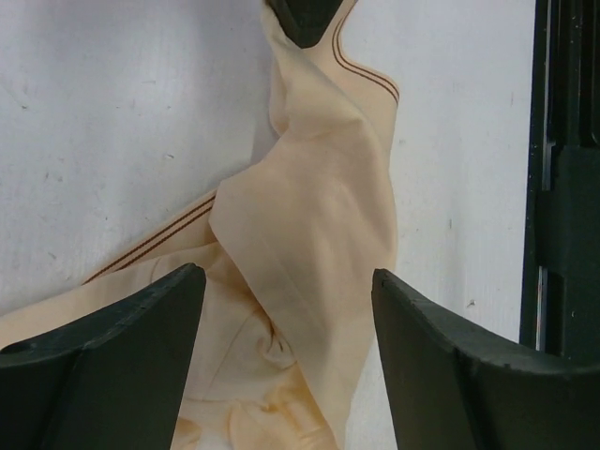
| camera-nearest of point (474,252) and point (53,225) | Point (53,225). |
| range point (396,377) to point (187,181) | 143 millimeters. |
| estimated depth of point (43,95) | 192 millimeters. |
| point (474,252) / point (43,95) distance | 250 millimeters. |
